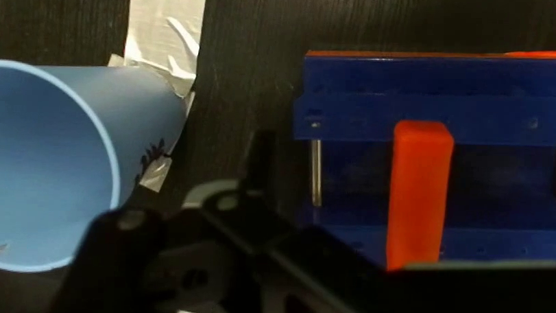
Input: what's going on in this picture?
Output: a light blue cup is lying on its side, stuck down with silvery tape on a dark surface, next to a dark blue frame with an orange block on it, with part of a black gripper in front.
Input: Out of the light blue cup at pixel (49, 162) and the point at (262, 73), which one is the farther away?
Output: Of the two, the light blue cup at pixel (49, 162) and the point at (262, 73), the farther is the point at (262, 73).
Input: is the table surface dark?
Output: yes, the surface is dark.
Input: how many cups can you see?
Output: just one
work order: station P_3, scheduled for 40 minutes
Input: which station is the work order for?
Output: station P_3
